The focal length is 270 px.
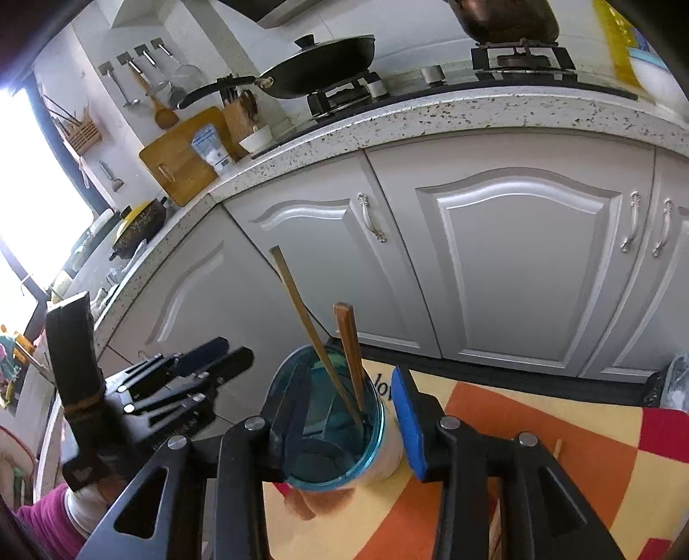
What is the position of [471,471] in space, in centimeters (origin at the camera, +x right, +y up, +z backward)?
(3.5, -4.6, -5.7)

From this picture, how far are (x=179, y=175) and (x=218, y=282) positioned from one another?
457 millimetres

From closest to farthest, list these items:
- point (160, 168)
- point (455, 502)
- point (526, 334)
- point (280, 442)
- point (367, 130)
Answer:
point (455, 502) < point (280, 442) < point (367, 130) < point (526, 334) < point (160, 168)

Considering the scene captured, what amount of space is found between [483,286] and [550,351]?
0.289 meters

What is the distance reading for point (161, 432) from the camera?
0.344 ft

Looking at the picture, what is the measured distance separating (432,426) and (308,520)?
0.960 feet

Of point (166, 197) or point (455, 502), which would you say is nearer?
point (455, 502)

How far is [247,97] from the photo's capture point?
65.4cm

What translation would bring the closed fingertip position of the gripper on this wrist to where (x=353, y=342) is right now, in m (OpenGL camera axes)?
(0.003, 0.013, -0.040)

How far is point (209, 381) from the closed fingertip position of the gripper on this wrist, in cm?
9.9

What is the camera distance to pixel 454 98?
8.63 inches

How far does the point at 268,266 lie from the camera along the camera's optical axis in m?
0.785

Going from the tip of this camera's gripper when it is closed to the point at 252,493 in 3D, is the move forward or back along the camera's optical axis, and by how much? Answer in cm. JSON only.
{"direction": "back", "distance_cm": 7.7}

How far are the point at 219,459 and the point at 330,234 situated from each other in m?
0.528

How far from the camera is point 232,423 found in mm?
712

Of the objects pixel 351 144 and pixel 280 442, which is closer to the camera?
pixel 280 442

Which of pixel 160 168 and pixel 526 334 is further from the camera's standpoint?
pixel 160 168

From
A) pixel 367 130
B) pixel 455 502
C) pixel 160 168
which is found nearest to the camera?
pixel 455 502

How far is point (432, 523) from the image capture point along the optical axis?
0.198m

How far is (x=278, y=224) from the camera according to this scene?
59.8cm

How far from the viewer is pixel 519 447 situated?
2.46 inches

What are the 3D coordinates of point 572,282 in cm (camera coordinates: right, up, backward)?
(39.8, 4.1, -34.3)

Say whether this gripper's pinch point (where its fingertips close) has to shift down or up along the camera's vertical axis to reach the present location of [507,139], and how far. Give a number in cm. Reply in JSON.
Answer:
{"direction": "up", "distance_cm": 24.1}

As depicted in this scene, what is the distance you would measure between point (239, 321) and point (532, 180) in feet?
2.474

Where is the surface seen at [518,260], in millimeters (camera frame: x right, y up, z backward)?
(291, 76, -379)

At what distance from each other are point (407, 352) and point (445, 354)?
13.6 centimetres

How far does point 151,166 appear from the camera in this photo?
0.619 m
